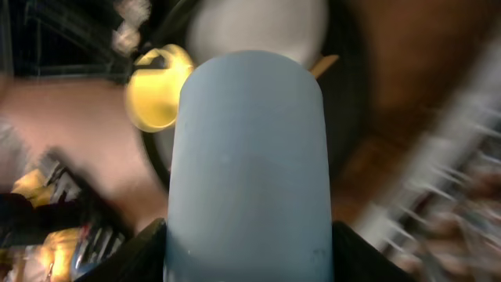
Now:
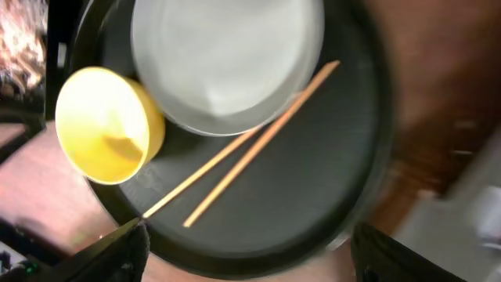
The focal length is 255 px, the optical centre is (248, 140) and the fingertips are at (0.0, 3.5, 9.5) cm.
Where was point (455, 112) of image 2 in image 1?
[420, 100]
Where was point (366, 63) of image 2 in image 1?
[354, 60]
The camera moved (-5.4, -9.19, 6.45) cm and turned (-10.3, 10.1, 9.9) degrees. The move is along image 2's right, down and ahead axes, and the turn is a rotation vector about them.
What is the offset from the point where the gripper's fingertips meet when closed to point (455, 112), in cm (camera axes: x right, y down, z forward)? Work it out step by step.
Same point in image 1: (420, 100)
Lens distortion: small
With the camera's turn undone = (420, 100) rotated by (10.3, -10.1, -9.9) degrees = (356, 33)
Shift in x = 356 − 455 = -99 px
Pixels from centre = 356 − 248 = 108 px
Depth = (focal length × move right − pixels from centre × move ahead) / shift = (255 × (-5.4) − 108 × 6.45) / (-99) = (-1377 − 696.6) / (-99) = -2073.6 / (-99) = 20.9 cm
Right of the camera ≈ 17.2 cm
Down from the camera ≈ -2.3 cm
From the fingertips = (right, down, depth) − fingertips = (17.2, -2.3, 20.9) − (0.0, 3.5, 9.5) = (17.2, -5.8, 11.4) cm
If I closed now, would that point be between the fingertips? no
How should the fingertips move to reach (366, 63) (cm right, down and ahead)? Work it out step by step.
Same point in image 1: (354, 60)
Lens distortion: small
With the camera's turn undone = (354, 60) rotated by (10.3, -10.1, -9.9) degrees = (291, -2)
Shift in x = 291 − 366 = -75 px
Pixels from centre = 291 − 248 = 43 px
Depth = (focal length × move right − pixels from centre × move ahead) / shift = (255 × (-5.4) − 43 × 6.45) / (-75) = (-1377 − 277.35) / (-75) = -1654.35 / (-75) = 22.1 cm
Right of the camera ≈ 10.4 cm
Down from the camera ≈ -6.8 cm
From the fingertips = (right, down, depth) − fingertips = (10.4, -6.8, 22.1) − (0.0, 3.5, 9.5) = (10.4, -10.3, 12.6) cm
If I closed now, would that point be between the fingertips? no
